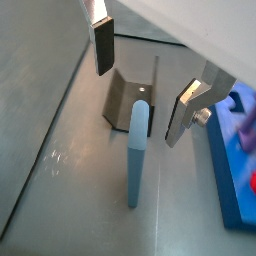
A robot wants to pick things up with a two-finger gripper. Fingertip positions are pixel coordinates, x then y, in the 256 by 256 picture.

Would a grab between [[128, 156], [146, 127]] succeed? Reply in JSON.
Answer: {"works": false, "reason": "too_narrow"}

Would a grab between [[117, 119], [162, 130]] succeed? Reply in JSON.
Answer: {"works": true}

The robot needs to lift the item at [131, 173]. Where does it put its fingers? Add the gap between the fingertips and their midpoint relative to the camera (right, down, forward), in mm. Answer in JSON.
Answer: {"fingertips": [[121, 139], [154, 145]], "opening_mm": 42, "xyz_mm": [16, 13, 199]}

